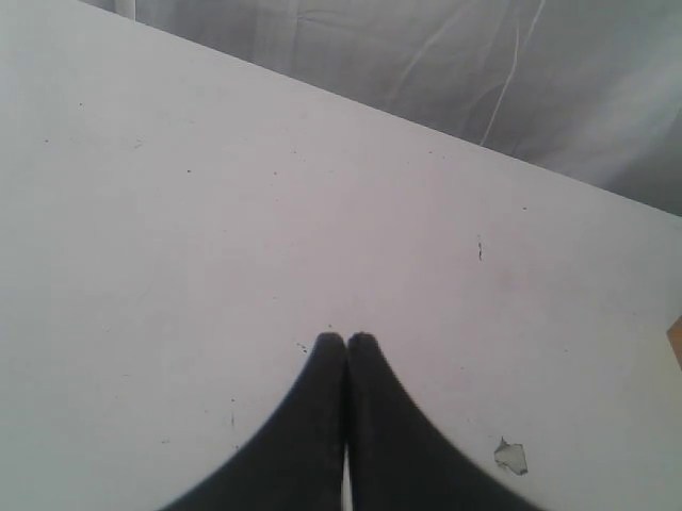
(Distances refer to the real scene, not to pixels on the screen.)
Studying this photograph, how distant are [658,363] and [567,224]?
0.651 feet

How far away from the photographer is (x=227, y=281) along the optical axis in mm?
372

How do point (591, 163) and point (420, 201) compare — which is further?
point (591, 163)

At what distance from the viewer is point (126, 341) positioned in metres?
0.310

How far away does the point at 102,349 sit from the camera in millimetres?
301

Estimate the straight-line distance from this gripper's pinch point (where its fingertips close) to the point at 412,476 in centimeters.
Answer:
5.4

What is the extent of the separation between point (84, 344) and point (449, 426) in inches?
8.68

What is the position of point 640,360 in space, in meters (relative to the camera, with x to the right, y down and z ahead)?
(0.247, 0.106, 0.436)

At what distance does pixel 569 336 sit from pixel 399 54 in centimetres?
49.4

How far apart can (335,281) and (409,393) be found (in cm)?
10.6

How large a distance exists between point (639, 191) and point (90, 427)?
774mm

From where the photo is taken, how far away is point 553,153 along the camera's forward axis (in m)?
0.784

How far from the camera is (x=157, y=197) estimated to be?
0.428 m

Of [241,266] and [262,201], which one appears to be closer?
[241,266]

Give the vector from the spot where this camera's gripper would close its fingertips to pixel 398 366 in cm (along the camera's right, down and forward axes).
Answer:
(3.7, 5.9, 23.3)

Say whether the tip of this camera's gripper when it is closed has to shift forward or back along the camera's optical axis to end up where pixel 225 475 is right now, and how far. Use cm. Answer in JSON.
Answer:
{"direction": "back", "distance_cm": 5.3}

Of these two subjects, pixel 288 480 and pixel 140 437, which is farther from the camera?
pixel 140 437

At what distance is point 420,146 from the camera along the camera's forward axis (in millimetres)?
659

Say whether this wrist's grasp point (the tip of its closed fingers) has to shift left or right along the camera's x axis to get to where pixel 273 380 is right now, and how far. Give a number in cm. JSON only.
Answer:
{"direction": "left", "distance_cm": 4.2}

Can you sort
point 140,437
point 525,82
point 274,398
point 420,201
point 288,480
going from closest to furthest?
point 288,480, point 140,437, point 274,398, point 420,201, point 525,82

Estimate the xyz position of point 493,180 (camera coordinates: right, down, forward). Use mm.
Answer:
(187, -62, 639)

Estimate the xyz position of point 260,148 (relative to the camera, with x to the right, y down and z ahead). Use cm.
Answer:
(-8.2, -8.6, 54.0)

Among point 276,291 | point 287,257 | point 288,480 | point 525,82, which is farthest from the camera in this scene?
point 525,82

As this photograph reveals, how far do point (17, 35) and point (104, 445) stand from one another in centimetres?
52.6

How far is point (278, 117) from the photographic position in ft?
2.010

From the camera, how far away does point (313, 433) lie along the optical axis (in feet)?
0.251

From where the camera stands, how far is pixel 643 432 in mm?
370
